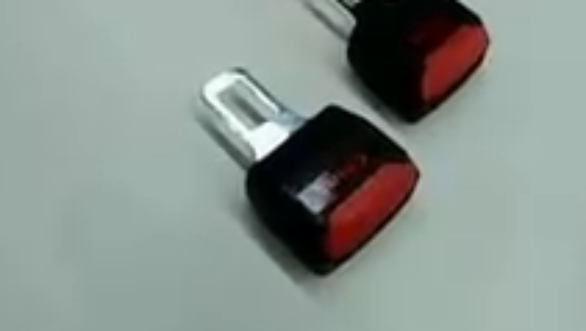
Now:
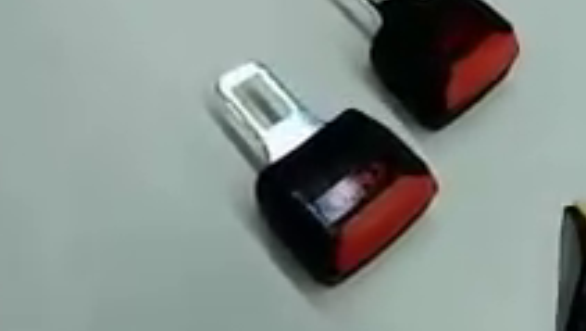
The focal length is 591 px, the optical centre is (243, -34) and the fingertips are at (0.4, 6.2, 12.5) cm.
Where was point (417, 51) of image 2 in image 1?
[392, 48]
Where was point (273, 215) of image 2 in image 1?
[264, 210]
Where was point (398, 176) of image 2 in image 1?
[381, 165]
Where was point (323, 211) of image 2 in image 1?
[311, 201]
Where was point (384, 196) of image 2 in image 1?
[369, 185]
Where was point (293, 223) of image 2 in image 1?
[283, 217]
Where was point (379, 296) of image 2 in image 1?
[370, 282]
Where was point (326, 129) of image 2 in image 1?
[308, 126]
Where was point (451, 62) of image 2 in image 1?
[424, 56]
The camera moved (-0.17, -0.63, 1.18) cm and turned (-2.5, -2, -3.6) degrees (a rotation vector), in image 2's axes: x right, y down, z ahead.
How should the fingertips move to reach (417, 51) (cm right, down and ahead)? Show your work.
Same point in image 1: (392, 48)
Lens distortion: small
Corrected for the turn = (392, 48) rotated by (2.5, 2, 3.6) degrees = (409, 32)
Shift in y = 32 - 51 = -19 px
Pixels from centre = 32 - (-34) = 66 px
Depth = (focal length * move down - pixels from centre * move ahead) / shift = (591 * (-0.63) - 66 * 1.18) / (-19) = (-372.33 - 77.88) / (-19) = -450.21 / (-19) = 23.7 cm
Right of the camera: about 7.3 cm
Down from the camera: about 3.6 cm
From the fingertips = (right, down, depth) - fingertips = (7.3, 3.6, 23.7) - (0.4, 6.2, 12.5) = (6.9, -2.6, 11.2) cm
Between the fingers? no
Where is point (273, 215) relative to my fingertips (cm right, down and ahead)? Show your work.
Same point in image 1: (264, 210)
Lens distortion: large, but it mostly cancels out here
Corrected for the turn = (264, 210) rotated by (2.5, 2, 3.6) degrees = (270, 182)
Shift in y = 182 - 215 = -33 px
Pixels from centre = 182 - (-34) = 216 px
Depth = (focal length * move down - pixels from centre * move ahead) / shift = (591 * (-0.63) - 216 * 1.18) / (-33) = (-372.33 - 254.88) / (-33) = -627.21 / (-33) = 19.0 cm
Right of the camera: about 1.0 cm
Down from the camera: about 8.6 cm
From the fingertips = (right, down, depth) - fingertips = (1.0, 8.6, 19.0) - (0.4, 6.2, 12.5) = (0.6, 2.4, 6.5) cm
Between the fingers? no
